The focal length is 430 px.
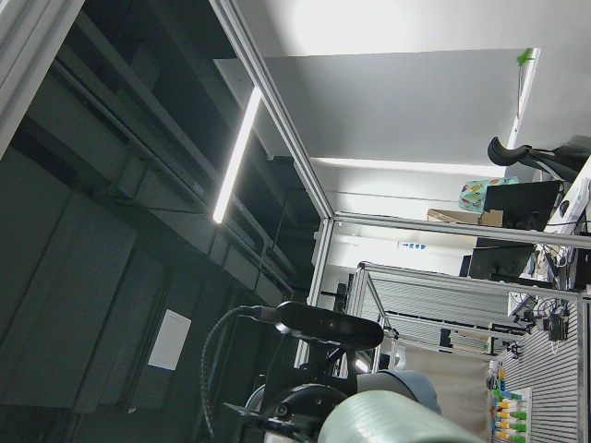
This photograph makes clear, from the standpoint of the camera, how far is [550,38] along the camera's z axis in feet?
9.533

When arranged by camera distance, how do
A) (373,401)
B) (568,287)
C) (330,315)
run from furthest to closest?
(568,287), (330,315), (373,401)

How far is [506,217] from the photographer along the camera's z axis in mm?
2154

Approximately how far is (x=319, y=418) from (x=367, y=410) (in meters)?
0.133

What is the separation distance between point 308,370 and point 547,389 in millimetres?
2224

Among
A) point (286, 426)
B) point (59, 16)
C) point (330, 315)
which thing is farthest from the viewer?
point (59, 16)

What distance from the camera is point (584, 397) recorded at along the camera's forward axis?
5.234ft

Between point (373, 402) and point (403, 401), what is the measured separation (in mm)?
14

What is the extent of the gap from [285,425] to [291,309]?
0.087 m

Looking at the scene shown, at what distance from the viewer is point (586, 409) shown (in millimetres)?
1583

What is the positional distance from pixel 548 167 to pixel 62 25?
105.04 inches

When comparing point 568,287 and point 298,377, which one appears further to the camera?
point 568,287

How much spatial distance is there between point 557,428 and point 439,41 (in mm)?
2587

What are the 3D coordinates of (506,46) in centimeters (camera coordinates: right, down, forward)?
(151.4, -124.7, 305.2)

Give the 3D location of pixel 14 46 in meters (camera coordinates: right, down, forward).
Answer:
(-0.296, -0.183, 0.446)

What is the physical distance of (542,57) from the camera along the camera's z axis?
306.1 centimetres

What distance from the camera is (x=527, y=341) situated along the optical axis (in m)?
2.636

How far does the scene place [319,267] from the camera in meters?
1.586

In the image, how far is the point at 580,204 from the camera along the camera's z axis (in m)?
2.053

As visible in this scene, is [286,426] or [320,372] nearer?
[286,426]

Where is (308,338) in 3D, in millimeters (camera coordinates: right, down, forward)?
(11, 98, 353)

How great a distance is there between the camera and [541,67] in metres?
3.146
